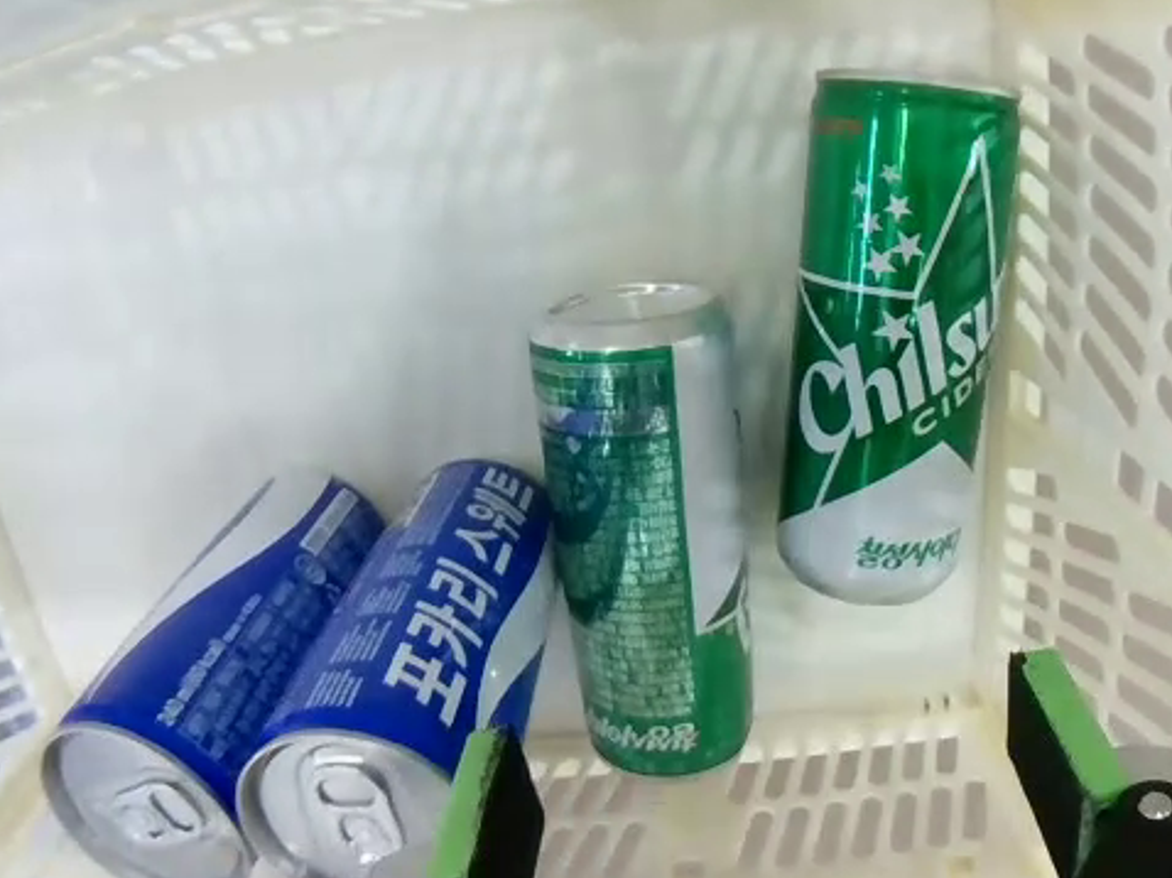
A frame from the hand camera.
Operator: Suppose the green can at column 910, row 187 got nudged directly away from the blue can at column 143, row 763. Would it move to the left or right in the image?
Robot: Right.
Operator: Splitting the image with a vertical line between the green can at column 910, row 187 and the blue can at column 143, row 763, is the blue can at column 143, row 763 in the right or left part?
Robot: Left.
